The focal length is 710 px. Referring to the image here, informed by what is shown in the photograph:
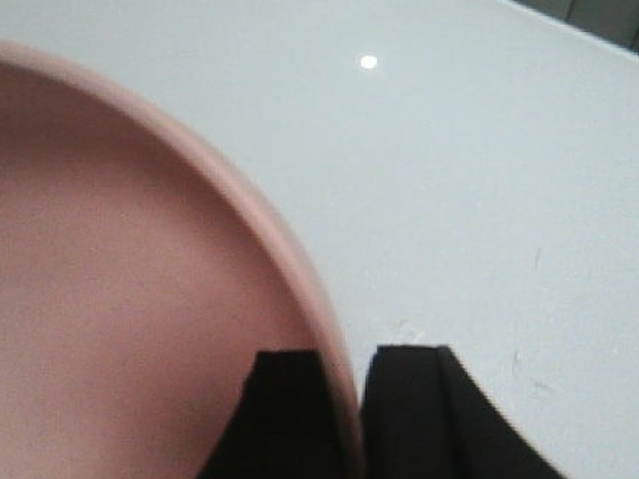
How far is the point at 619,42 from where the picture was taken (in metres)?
1.147

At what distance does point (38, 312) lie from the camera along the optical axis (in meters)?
0.162

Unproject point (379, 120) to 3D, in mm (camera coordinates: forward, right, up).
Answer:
(606, 51, 102)

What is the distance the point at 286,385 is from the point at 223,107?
0.529 meters

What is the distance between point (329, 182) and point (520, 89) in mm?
224

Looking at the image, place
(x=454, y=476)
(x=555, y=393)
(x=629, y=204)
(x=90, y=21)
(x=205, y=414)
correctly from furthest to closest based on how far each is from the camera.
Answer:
1. (x=90, y=21)
2. (x=629, y=204)
3. (x=555, y=393)
4. (x=205, y=414)
5. (x=454, y=476)

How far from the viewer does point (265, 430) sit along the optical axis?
91 mm

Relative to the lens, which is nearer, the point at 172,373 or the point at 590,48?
the point at 172,373

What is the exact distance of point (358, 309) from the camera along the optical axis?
465 millimetres

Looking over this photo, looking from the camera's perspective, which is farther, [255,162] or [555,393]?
[255,162]

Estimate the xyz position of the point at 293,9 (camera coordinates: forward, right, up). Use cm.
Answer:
(72.5, -2.7, 23.5)

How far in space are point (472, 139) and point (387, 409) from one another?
523 mm

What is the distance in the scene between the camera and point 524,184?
55.8 centimetres

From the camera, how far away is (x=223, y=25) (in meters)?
0.695

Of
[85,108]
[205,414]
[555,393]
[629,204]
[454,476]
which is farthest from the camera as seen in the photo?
[629,204]

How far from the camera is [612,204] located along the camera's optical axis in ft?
1.795

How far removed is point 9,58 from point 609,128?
58.4cm

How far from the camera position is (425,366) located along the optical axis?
4.14 inches

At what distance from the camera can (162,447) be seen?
0.515 ft

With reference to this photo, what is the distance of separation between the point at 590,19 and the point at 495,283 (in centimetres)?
82.8

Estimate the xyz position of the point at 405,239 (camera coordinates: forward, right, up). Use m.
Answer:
(0.510, 0.061, 0.000)

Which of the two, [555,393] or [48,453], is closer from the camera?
[48,453]

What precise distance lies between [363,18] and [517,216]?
0.300m
